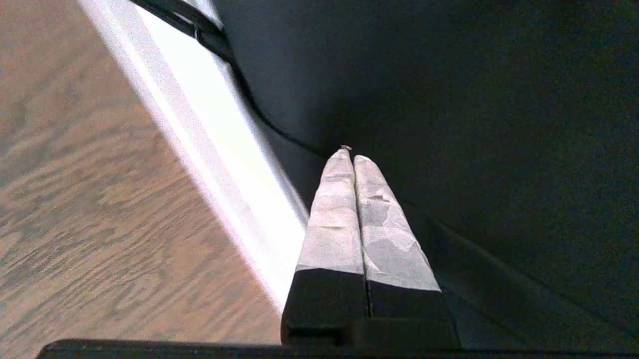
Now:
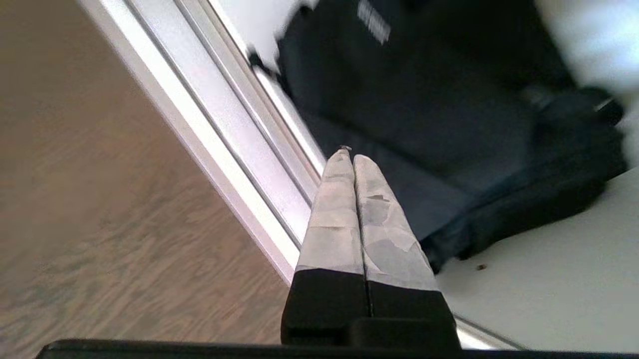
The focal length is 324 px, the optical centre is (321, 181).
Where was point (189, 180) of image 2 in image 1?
[117, 119]
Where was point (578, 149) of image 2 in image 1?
out of view
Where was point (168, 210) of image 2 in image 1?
[65, 177]
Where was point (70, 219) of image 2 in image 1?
out of view
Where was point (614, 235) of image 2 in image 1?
out of view
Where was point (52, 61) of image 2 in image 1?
out of view
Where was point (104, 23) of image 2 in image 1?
out of view
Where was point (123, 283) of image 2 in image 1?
out of view
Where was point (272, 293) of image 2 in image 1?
[255, 328]
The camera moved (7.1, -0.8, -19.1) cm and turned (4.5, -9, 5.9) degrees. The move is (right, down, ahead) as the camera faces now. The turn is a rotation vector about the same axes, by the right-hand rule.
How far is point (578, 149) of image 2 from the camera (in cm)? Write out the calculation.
Match in image 1: out of view, so can't triangulate
Depth ≈ 36.4 cm
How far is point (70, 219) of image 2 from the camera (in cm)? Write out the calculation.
Match in image 1: out of view, so can't triangulate
Depth ≈ 36.0 cm
